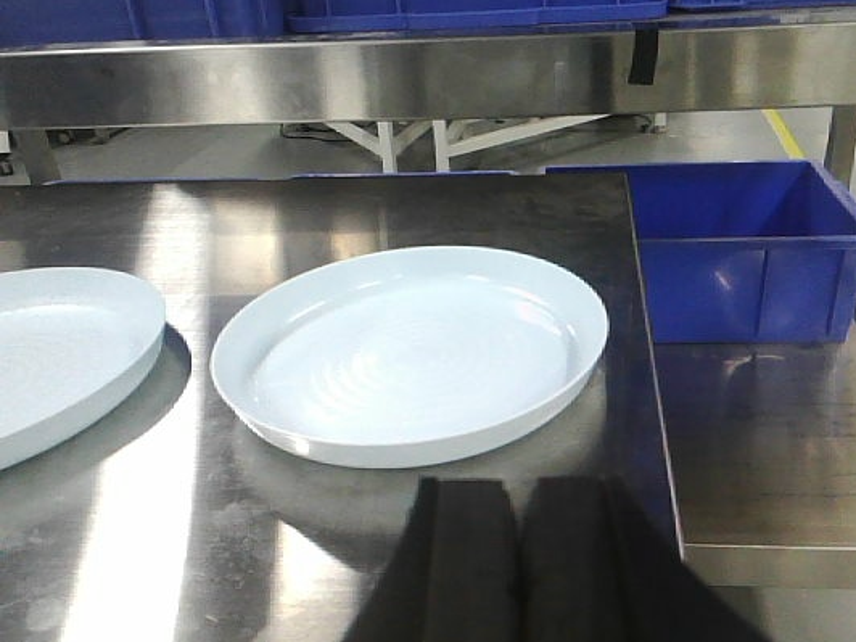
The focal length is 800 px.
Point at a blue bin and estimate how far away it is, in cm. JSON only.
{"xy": [766, 224], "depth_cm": 133.0}
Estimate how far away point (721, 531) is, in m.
0.86
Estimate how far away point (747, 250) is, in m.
1.11
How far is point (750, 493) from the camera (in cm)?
91.4
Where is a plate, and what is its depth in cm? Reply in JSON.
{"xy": [409, 356], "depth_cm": 39.0}
